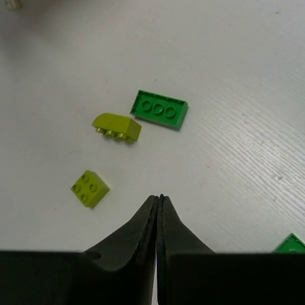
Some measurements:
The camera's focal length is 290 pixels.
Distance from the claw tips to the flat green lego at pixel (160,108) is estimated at 218 mm.
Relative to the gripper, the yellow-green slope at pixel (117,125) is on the left.
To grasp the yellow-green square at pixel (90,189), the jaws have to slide left.
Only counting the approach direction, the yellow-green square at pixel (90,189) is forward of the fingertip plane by 115 mm.
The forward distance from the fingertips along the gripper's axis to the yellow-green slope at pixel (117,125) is 167 mm.
